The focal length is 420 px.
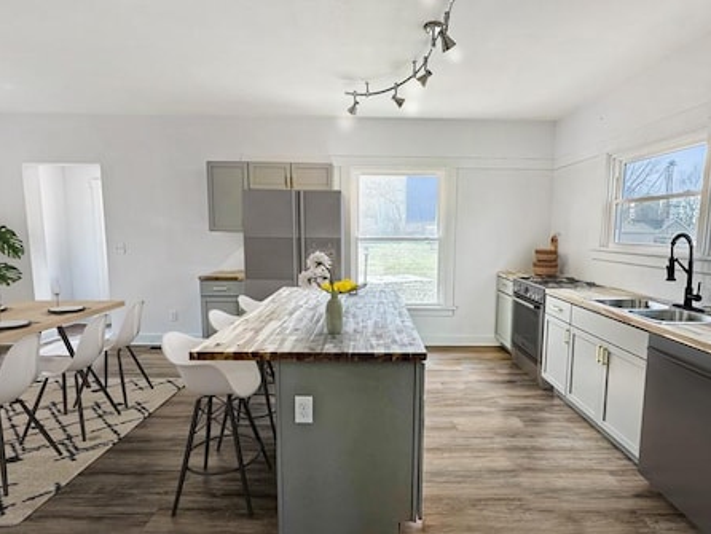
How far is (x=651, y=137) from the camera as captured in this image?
325 centimetres

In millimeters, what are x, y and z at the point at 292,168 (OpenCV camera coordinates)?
(-694, -1108, 4867)

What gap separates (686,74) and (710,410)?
237 cm

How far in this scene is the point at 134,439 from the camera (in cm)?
294

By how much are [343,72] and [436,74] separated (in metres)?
0.76

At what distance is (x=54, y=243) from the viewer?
6.34 metres

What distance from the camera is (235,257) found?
206 inches

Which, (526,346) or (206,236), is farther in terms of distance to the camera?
(206,236)

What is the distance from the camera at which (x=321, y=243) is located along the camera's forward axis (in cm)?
470

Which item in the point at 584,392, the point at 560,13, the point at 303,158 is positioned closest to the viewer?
the point at 560,13

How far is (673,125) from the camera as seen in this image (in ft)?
9.86

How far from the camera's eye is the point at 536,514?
81.8 inches

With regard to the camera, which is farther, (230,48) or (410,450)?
(230,48)

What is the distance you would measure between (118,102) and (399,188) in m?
3.14

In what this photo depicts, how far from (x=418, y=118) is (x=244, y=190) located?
2147 mm

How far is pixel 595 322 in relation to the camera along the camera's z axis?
2.86m

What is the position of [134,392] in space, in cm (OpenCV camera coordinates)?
(-191, 110, 377)

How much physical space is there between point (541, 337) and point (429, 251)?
1.82 m

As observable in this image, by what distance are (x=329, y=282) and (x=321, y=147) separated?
325 cm

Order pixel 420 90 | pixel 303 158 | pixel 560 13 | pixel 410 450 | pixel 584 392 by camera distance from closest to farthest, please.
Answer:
pixel 410 450 → pixel 560 13 → pixel 584 392 → pixel 420 90 → pixel 303 158

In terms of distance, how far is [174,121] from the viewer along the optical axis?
511 centimetres

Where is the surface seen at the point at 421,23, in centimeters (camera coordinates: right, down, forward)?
(42, -150, 265)

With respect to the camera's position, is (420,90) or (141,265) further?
(141,265)
